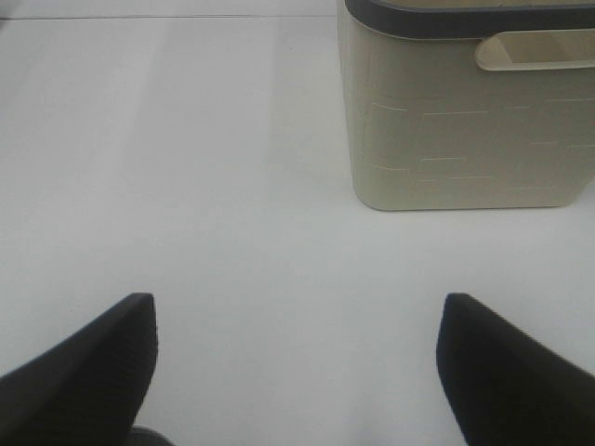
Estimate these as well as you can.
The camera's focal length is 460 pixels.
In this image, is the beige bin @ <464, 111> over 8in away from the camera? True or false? true
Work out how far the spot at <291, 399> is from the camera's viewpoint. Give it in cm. 31.2cm
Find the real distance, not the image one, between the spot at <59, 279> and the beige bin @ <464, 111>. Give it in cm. 32.6cm
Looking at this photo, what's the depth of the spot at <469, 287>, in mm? 364mm
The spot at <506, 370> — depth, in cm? 8.8cm
